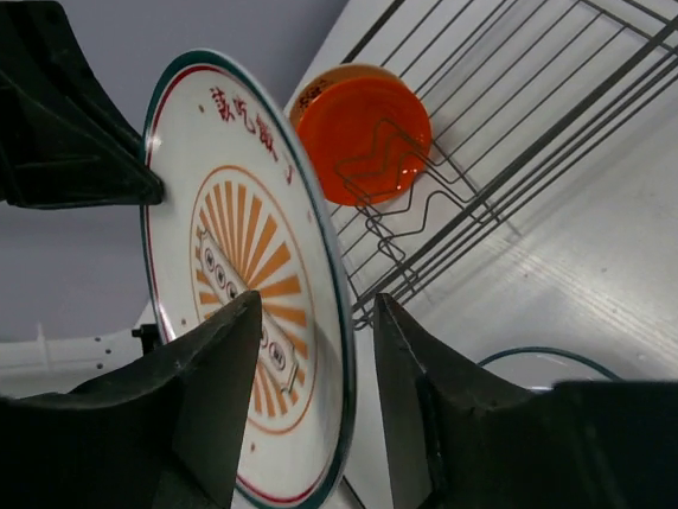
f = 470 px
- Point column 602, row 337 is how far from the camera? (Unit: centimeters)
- approximately 37.3 centimeters
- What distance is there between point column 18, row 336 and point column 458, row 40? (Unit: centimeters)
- approximately 81.9 centimeters
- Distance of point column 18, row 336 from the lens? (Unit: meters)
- approximately 0.772 meters
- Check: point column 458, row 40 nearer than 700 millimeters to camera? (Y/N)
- Y
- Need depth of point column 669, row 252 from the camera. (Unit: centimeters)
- approximately 35.8 centimeters
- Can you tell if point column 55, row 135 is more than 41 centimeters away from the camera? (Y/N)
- N
